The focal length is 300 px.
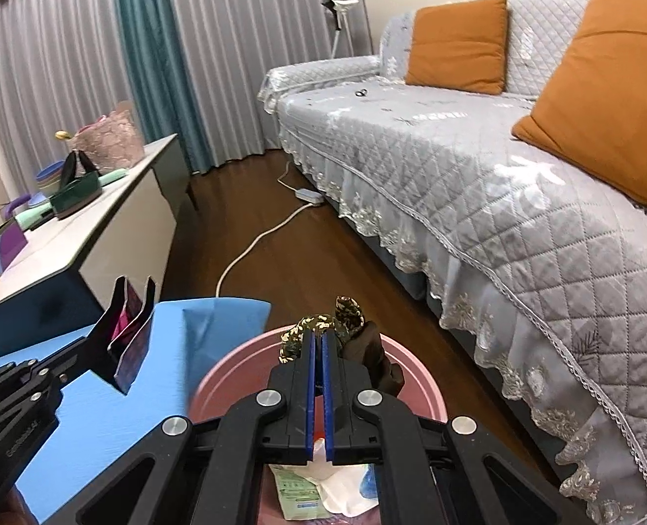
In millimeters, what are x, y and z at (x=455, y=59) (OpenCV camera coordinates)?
(489, -752, 854)

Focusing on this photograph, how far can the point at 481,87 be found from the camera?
80.2 centimetres

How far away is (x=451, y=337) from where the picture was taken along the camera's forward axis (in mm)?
605

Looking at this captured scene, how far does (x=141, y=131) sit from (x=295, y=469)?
7.110 ft

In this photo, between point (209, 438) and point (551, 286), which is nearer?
point (209, 438)

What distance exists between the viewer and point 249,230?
115.9 centimetres

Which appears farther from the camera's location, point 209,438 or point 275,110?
point 275,110

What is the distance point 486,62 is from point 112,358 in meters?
1.183

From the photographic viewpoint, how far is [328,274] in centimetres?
86.2

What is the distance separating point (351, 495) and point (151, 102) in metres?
2.255

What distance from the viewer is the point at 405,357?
28.4 cm

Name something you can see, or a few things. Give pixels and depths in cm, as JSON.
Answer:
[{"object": "white sideboard", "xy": [86, 234], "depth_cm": 36.1}, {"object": "pink bin", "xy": [229, 382], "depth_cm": 31.4}, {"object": "grey quilted sofa", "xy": [490, 180], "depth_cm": 30.8}, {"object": "green-labelled sachet", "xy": [301, 490], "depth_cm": 33.3}, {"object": "crumpled gold-speckled brown wrapper", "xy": [342, 325], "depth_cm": 14.4}]

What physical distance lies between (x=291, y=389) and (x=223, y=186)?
1770 millimetres

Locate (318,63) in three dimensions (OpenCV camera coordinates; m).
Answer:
(-0.021, -1.128, 1.448)

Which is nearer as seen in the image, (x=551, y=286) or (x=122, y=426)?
(x=122, y=426)

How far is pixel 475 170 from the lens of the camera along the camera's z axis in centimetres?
33.1

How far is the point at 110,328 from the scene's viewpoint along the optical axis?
0.523 ft

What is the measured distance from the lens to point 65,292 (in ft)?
1.003
